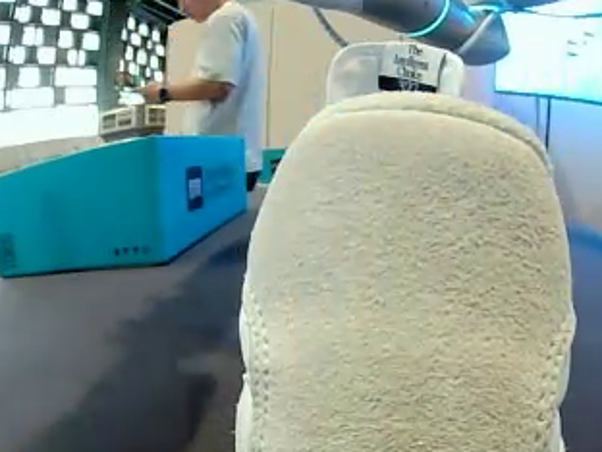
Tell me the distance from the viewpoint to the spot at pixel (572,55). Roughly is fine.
About 143 centimeters
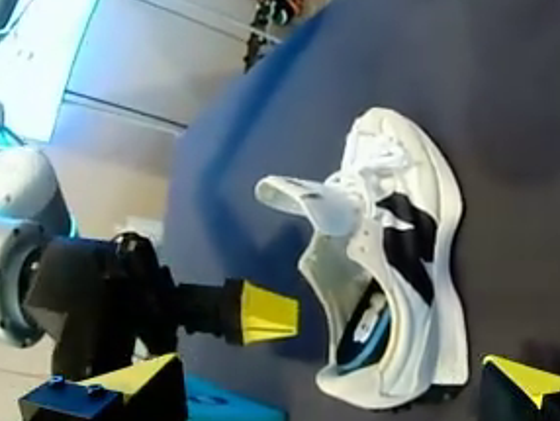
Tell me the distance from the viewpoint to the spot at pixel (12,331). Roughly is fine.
About 24 centimeters
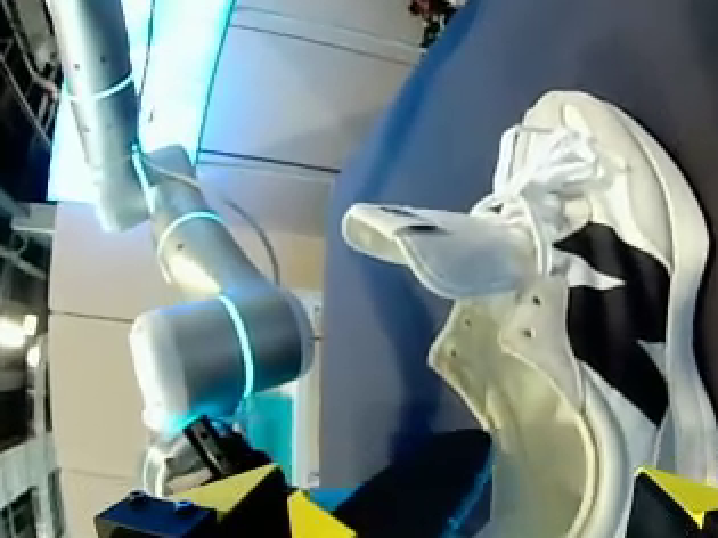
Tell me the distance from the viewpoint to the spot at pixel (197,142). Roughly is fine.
About 180 centimeters
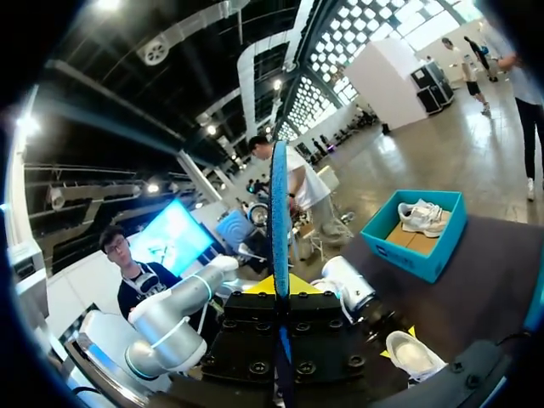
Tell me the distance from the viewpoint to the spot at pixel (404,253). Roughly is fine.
About 47 centimeters
